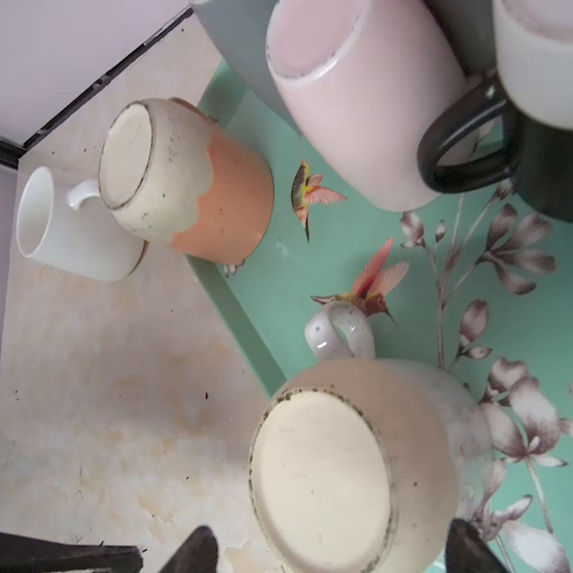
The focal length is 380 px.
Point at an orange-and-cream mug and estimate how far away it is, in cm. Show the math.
Location: (183, 183)
Endpoints: (153, 241), (211, 119)
Apparent size = sqrt((211 - 153)^2 + (241 - 119)^2) = 135 px
True size: about 8.6 cm
Depth = focal length * true size / apparent size = 380 * 8.6 / 135 = 24.2 cm
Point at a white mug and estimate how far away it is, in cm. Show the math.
Location: (69, 236)
Endpoints: (61, 269), (91, 201)
Apparent size = sqrt((91 - 61)^2 + (269 - 201)^2) = 74 px
True size: about 6.8 cm
Depth = focal length * true size / apparent size = 380 * 6.8 / 74 = 34.9 cm
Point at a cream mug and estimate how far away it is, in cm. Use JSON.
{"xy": [372, 445], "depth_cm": 13.1}
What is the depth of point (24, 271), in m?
0.589
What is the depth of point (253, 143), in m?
0.325
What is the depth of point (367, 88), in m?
0.154
